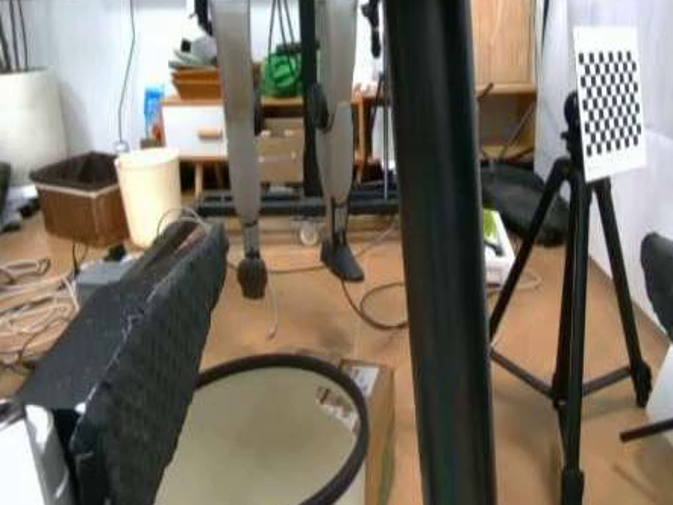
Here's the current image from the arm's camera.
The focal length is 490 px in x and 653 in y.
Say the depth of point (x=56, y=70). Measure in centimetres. 276.5 cm
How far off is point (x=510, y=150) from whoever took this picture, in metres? 2.234 m
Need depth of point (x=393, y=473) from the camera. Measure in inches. 38.2 in
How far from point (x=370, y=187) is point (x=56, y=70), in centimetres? 184.7 cm
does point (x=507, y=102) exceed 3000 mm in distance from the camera No
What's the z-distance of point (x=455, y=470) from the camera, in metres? 0.289 m
